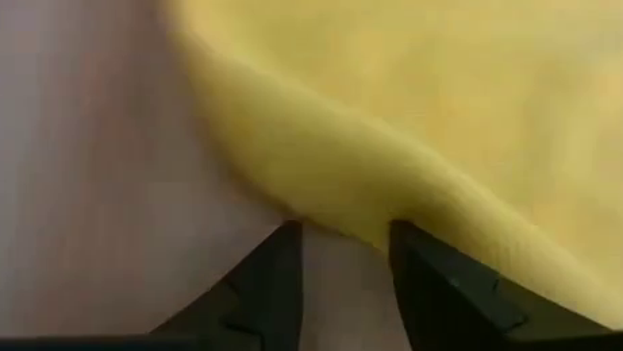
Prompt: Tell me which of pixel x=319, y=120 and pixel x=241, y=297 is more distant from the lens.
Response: That would be pixel x=319, y=120.

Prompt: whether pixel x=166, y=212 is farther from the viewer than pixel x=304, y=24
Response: no

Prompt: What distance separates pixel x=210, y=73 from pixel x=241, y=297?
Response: About 7.2 centimeters, straight-line.

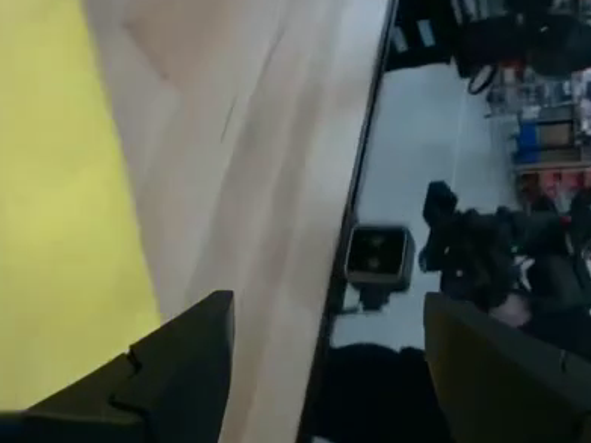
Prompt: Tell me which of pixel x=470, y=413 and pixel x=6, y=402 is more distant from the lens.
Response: That would be pixel x=6, y=402.

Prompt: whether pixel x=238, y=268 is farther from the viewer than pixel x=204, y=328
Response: yes

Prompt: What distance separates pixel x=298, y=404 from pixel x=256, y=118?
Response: About 18.7 centimeters, straight-line.

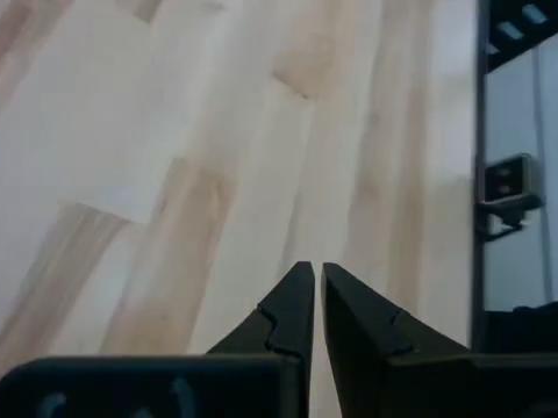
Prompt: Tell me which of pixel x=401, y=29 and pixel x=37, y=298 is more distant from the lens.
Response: That would be pixel x=401, y=29.

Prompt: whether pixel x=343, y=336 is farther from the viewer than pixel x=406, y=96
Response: no

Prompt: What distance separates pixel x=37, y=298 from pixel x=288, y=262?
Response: About 13.9 centimeters, straight-line.

